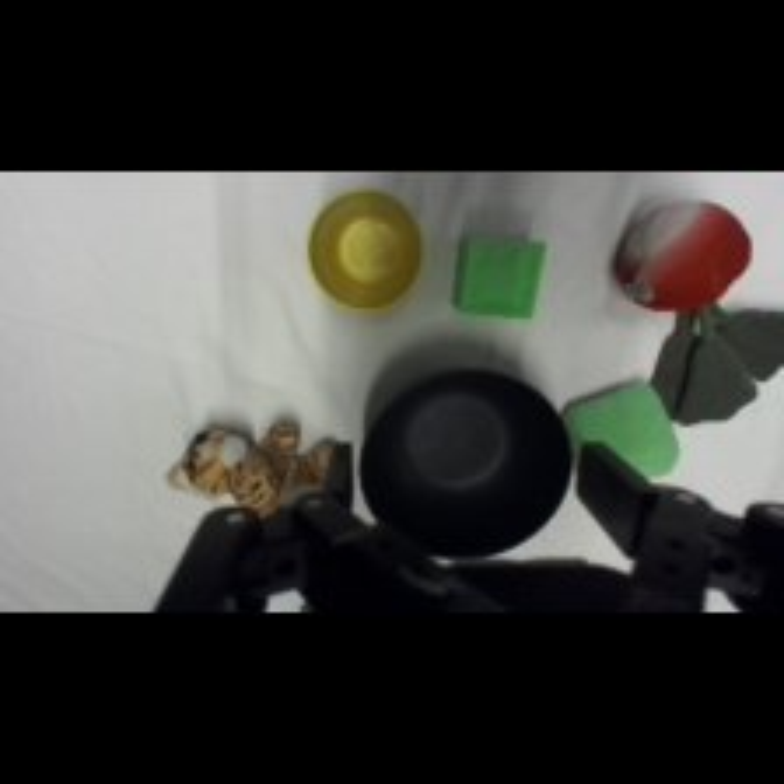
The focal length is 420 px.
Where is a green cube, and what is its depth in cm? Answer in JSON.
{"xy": [498, 274], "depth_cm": 31.5}
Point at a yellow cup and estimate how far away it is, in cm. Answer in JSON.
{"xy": [365, 250], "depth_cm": 35.7}
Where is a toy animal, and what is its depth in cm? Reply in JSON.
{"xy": [250, 467], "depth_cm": 37.8}
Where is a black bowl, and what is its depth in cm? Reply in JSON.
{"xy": [467, 460], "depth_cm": 41.4}
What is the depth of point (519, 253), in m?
0.310
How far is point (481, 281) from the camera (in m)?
0.316
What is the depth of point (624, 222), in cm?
34.6
